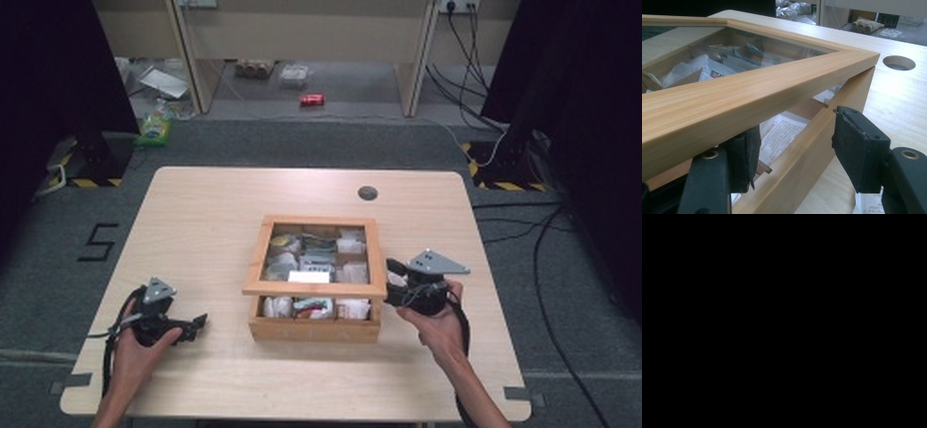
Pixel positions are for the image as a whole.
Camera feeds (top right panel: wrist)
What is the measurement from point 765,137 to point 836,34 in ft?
1.11

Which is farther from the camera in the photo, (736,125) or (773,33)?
(773,33)

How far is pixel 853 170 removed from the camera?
80mm

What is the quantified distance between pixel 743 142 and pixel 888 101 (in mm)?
248

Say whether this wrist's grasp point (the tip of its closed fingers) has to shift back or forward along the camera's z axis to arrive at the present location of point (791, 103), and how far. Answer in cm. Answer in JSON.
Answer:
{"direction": "back", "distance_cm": 2.0}

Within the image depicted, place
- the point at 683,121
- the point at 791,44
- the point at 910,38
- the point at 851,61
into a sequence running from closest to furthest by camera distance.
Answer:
the point at 683,121 → the point at 851,61 → the point at 791,44 → the point at 910,38

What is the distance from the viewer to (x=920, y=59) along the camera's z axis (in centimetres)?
33.3

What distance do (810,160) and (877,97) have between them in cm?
17.4

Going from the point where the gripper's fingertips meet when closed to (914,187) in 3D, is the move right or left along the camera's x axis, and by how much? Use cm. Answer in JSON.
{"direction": "right", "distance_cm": 2.9}

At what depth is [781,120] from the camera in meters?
0.19

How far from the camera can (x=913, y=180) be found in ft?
0.18

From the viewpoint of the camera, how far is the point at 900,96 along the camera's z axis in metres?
0.27

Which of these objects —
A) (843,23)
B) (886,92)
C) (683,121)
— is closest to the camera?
(683,121)

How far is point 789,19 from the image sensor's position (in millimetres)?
2053

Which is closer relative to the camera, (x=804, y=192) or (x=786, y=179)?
(x=786, y=179)

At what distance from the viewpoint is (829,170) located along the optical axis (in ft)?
0.64

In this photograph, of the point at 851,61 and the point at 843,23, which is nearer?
the point at 851,61

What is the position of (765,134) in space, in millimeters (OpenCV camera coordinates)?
(-18, 25, 178)

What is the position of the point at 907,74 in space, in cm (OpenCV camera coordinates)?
(19.2, -5.1, 30.5)

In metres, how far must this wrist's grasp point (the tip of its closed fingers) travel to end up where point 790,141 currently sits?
0.06

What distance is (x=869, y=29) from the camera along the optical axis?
68.89 inches

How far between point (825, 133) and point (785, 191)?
0.168 feet

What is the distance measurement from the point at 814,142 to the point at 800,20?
6.753 feet

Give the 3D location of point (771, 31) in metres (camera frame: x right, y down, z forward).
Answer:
(-0.018, -0.101, 0.259)

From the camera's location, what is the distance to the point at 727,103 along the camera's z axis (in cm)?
7.0

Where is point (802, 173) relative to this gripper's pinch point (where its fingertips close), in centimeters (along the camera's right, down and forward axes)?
(0.7, 4.2, 3.0)

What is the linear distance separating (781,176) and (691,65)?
0.18 metres
